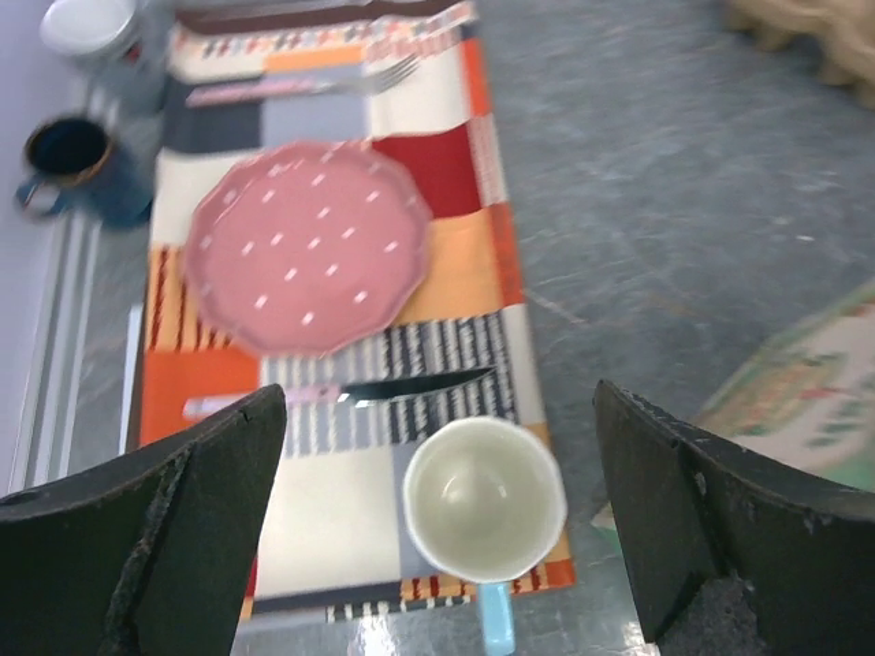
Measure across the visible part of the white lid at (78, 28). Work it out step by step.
True size ≈ 6.5 cm
Endpoints: (40, 28), (126, 28)
Apparent size = 126 - 40 = 86 px
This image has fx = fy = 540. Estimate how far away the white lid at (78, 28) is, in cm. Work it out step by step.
Distance from the camera = focal length × true size / apparent size = 540 × 6.5 / 86 = 40.8 cm
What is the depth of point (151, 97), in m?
0.484
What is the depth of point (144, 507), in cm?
8.0
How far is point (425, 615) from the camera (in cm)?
35.7
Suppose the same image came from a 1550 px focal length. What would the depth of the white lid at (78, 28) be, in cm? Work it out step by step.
Distance from the camera = focal length × true size / apparent size = 1550 × 6.5 / 86 = 117.2 cm
